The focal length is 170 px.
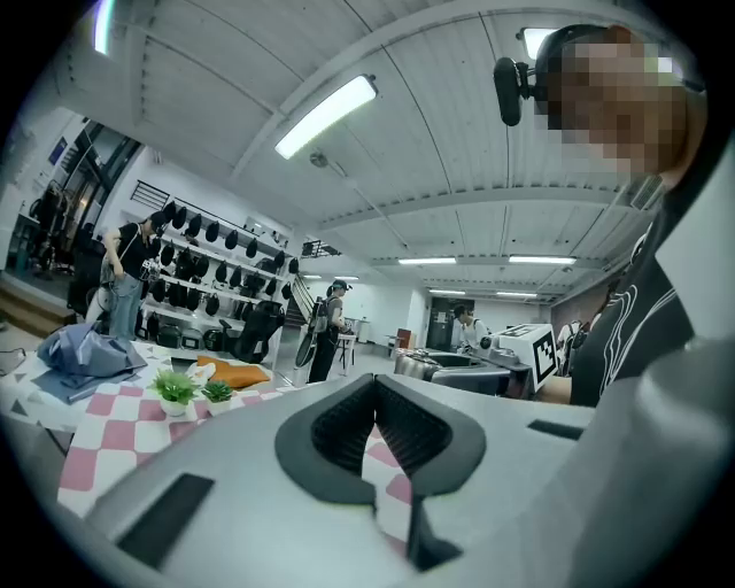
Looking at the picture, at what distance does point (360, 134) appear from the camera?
4.683ft

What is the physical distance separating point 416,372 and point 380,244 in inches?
152.79

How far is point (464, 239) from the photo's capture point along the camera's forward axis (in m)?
2.936

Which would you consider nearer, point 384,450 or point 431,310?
point 384,450

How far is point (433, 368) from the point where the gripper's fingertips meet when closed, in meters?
0.078

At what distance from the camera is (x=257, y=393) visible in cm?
44.1

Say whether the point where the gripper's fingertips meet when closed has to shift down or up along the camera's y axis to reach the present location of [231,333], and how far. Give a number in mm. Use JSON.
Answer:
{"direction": "down", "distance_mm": 519}

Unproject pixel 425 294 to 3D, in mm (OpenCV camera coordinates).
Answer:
(1765, 115, 5401)

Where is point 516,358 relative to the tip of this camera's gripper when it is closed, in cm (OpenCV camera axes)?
(16.3, 2.6, 5.0)

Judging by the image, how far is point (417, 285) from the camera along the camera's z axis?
515.9cm

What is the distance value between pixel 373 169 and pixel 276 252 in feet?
5.917

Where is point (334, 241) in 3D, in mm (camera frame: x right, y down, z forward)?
(-815, -1133, 3853)

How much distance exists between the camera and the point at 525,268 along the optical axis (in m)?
3.231

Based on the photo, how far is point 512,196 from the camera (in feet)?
5.050

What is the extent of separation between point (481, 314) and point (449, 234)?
3325 mm

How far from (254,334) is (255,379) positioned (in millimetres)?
520

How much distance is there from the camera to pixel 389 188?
7.151 ft

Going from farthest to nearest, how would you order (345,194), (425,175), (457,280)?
(457,280), (345,194), (425,175)

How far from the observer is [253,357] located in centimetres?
169.0

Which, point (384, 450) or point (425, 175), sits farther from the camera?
point (425, 175)

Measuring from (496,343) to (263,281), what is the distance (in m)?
2.703

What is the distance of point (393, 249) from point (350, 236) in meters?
1.048

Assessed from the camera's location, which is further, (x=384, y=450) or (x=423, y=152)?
(x=423, y=152)

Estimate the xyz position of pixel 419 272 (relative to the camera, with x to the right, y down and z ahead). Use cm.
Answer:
(147.1, -54.4, 503.4)

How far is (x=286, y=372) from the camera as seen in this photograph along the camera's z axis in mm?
2403

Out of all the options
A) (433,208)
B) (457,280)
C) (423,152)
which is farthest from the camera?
(457,280)

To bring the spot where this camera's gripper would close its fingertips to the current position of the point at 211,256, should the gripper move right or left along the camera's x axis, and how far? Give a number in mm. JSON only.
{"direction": "left", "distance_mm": 1856}
